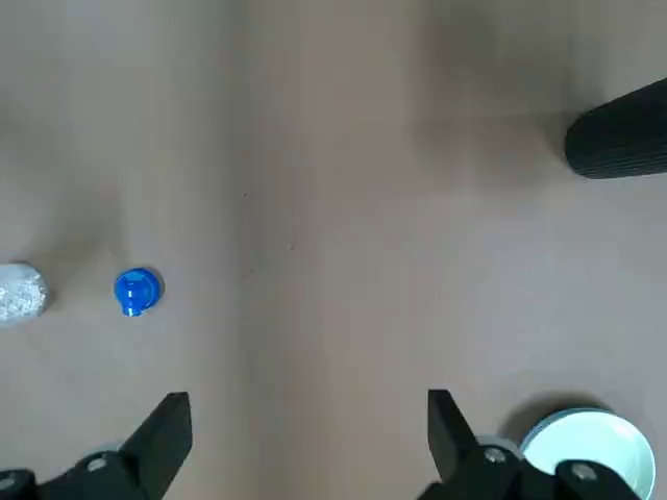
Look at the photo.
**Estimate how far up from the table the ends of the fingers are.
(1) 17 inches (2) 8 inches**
(1) 17 inches

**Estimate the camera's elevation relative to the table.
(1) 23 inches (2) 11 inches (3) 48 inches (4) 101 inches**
(1) 23 inches

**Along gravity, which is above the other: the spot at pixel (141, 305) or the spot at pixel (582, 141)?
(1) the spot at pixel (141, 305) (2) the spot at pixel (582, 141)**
(2) the spot at pixel (582, 141)

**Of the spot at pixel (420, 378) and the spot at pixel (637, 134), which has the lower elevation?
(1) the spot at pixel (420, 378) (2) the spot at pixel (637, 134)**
(1) the spot at pixel (420, 378)

